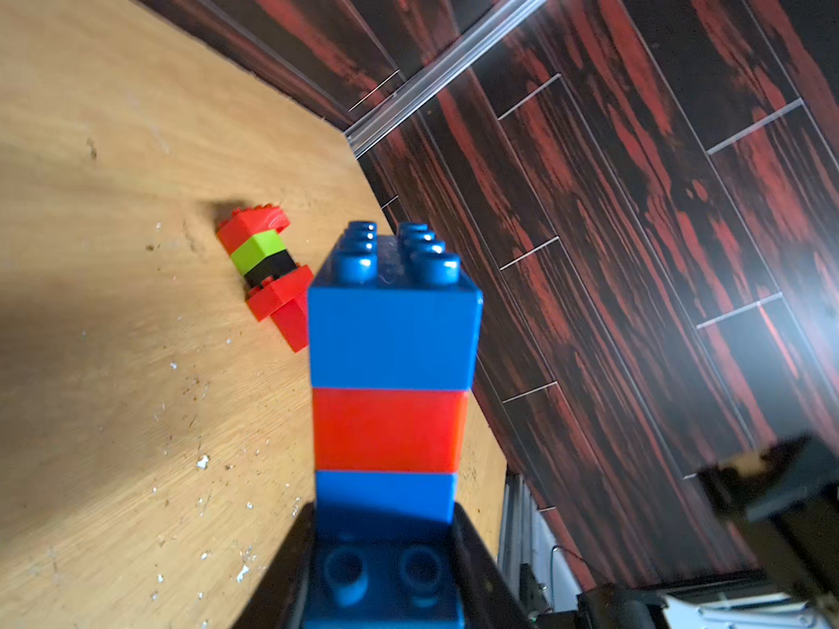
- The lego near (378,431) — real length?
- 3.2 cm
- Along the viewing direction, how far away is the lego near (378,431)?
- 7.5 cm
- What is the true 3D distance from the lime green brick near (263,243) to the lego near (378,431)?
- 25.3 cm
